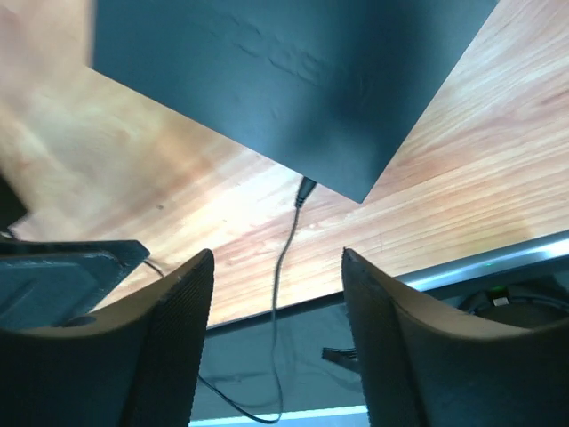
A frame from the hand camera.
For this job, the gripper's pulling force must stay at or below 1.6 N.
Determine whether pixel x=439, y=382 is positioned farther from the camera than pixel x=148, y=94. No.
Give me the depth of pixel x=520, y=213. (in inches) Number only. 7.2
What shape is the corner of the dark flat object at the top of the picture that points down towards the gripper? It is a sharp, pointed corner with straight edges.
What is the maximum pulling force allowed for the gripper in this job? 1.6 N
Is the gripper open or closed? The gripper is open, with a gap between its two fingers.
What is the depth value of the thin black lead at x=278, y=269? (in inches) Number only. 9.9
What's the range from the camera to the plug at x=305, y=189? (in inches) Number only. 7.7
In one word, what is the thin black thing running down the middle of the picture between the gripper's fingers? Cable
